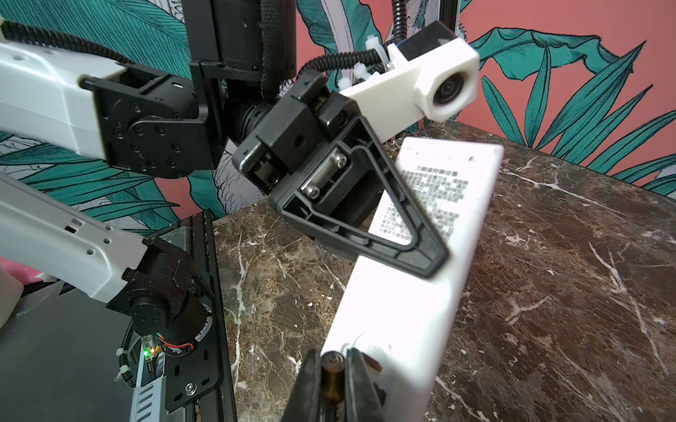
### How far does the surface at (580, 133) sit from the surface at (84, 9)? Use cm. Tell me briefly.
Taking depth into account, the surface at (84, 9) and the surface at (580, 133) are 89.4 cm apart.

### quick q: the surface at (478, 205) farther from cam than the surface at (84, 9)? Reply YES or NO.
NO

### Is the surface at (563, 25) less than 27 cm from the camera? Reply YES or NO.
NO

